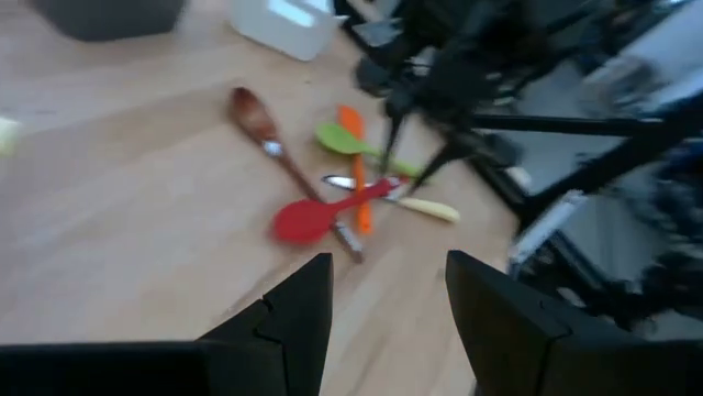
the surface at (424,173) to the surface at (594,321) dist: 11.5 in
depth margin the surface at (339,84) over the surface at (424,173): 6.8 in
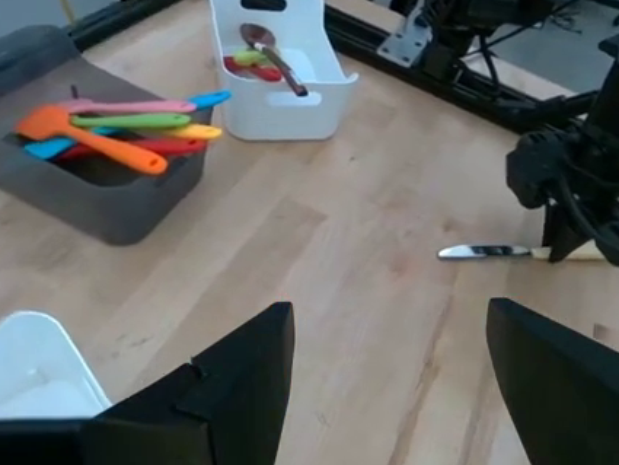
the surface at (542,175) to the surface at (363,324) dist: 8.0 in
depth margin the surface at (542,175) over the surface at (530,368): 12.5 in
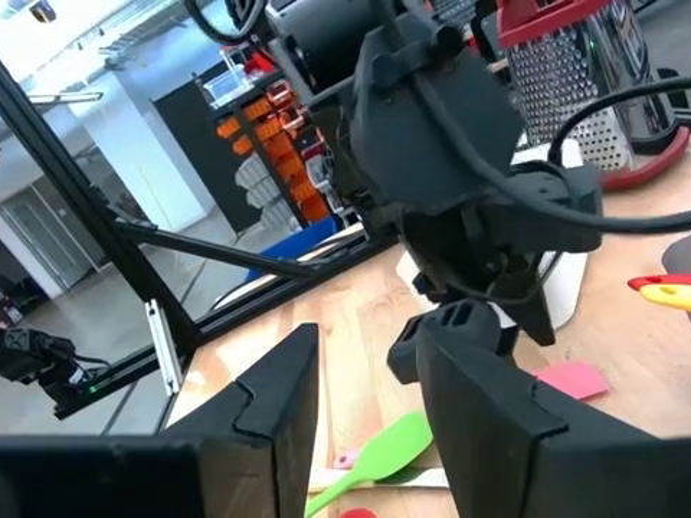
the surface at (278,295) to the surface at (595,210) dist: 20.8 in
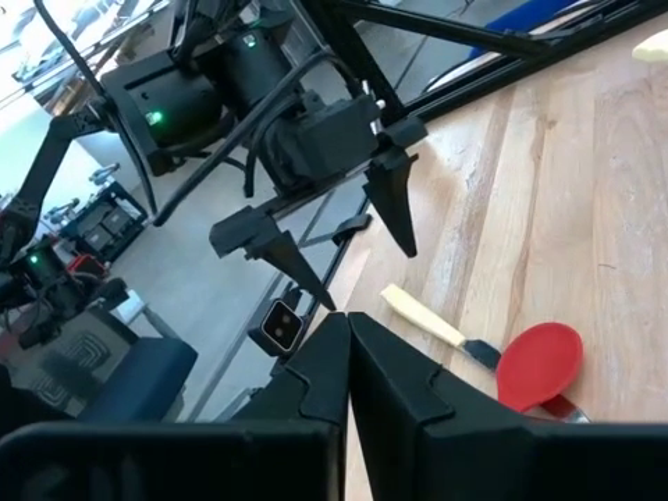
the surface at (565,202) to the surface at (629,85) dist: 6.7 in
